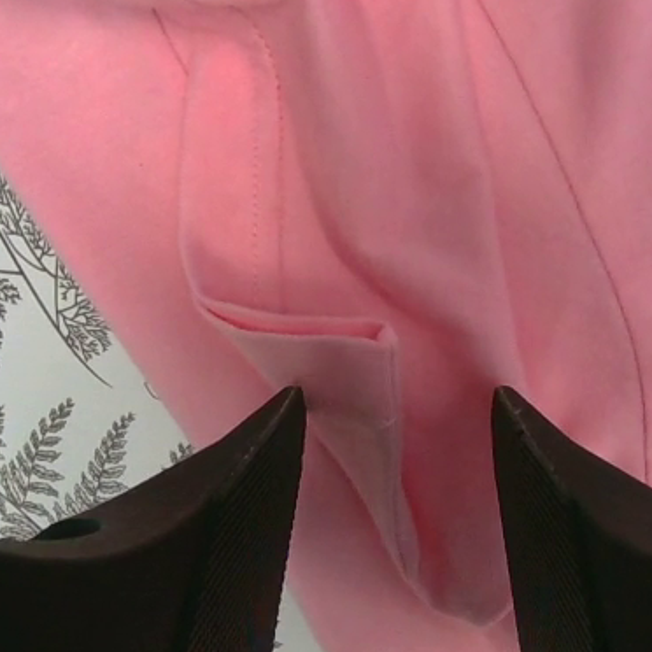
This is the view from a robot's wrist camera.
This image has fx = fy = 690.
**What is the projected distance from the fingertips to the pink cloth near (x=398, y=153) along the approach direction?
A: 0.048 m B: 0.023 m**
A

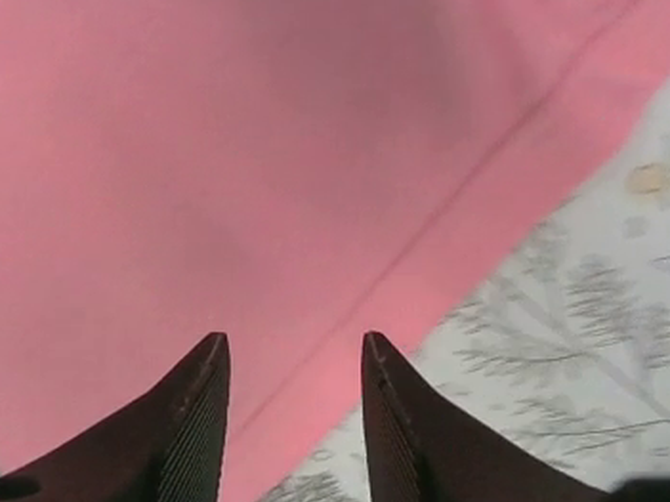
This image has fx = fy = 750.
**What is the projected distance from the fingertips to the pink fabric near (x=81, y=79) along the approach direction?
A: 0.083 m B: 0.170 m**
A

